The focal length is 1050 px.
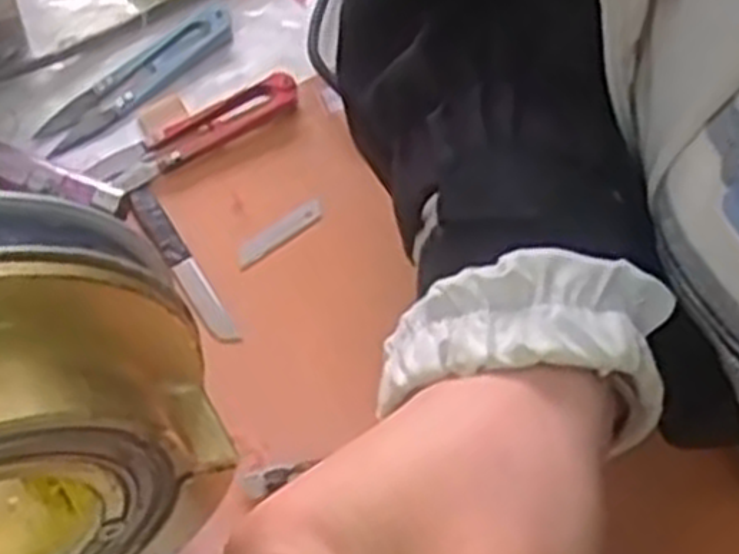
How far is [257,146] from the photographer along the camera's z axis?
0.435 meters

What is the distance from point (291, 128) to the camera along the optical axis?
44.1 cm

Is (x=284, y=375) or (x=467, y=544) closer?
(x=467, y=544)

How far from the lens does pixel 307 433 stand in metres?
0.365

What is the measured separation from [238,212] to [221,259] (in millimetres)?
24

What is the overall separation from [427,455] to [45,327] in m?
0.091

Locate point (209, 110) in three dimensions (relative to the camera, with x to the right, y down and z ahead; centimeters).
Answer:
(-6.7, -7.0, 43.7)

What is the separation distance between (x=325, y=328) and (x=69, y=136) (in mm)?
147

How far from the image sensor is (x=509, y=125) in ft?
0.948

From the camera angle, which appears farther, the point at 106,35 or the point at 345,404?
the point at 106,35

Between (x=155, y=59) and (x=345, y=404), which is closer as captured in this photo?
(x=345, y=404)

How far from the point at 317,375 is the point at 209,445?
0.155 metres

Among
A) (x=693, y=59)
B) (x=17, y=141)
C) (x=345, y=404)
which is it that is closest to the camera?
(x=693, y=59)

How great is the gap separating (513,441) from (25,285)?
112 mm

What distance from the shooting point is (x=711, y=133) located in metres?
0.251

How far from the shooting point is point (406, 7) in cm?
31.4

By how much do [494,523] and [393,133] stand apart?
13.8cm

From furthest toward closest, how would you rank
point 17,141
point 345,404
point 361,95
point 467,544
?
point 17,141, point 345,404, point 361,95, point 467,544

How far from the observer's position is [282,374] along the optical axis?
1.242 ft

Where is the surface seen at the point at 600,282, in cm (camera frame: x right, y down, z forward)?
(5.6, 0.1, 26.1)

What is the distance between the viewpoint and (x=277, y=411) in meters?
0.370

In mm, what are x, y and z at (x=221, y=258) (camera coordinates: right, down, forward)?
(-58, -7, 405)

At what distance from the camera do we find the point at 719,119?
0.248 metres
